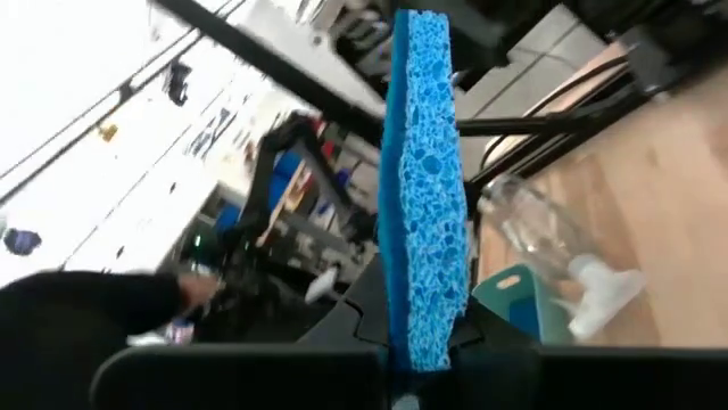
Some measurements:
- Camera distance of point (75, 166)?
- 3.55m from the camera.
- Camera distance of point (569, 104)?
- 0.59m from the camera.
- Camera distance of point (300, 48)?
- 4.04m from the camera.
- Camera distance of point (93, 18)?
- 2.79m from the camera.
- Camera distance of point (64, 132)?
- 2.53m from the camera.
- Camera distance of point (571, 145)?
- 0.54m from the camera.
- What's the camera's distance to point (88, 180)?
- The depth is 3.64m.
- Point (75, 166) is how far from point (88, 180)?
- Estimated: 0.16m.
